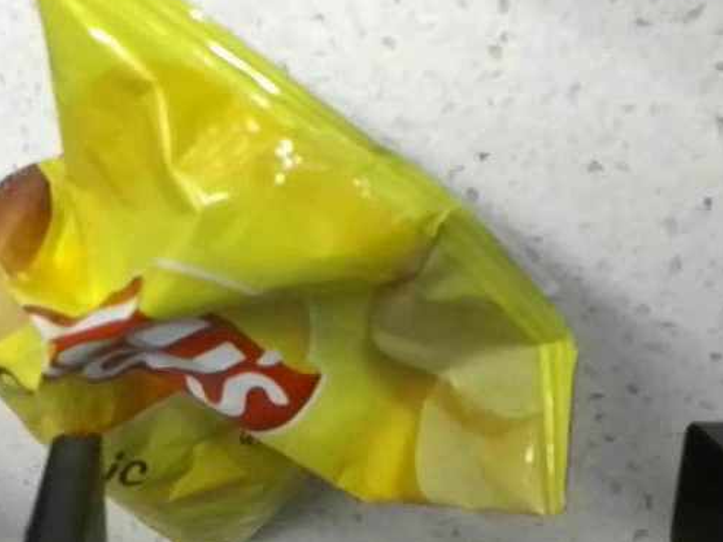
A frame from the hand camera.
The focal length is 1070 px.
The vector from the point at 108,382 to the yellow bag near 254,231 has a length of 4.9 cm.
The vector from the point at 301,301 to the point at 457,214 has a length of 3.0 cm.
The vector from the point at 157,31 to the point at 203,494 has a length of 9.9 cm.
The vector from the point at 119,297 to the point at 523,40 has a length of 9.3 cm.
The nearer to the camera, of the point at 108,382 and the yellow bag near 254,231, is the yellow bag near 254,231.
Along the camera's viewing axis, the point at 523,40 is 21.4 cm out.
